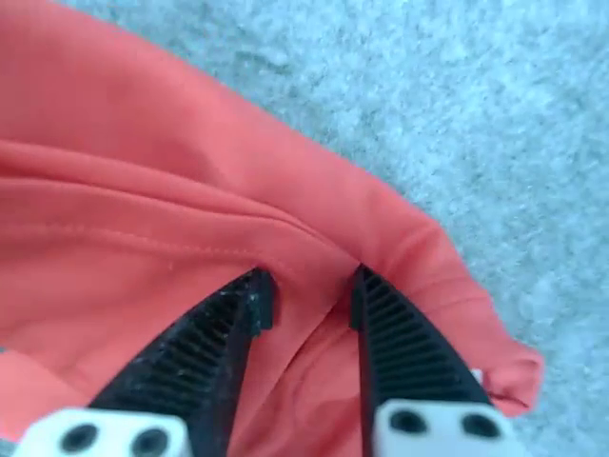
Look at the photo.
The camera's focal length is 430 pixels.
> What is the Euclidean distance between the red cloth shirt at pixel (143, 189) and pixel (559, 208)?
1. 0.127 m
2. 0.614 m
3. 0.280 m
1
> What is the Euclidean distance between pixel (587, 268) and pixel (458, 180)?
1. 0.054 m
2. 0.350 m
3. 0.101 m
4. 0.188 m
1
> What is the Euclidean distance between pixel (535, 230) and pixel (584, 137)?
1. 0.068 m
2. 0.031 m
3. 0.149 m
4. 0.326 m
2
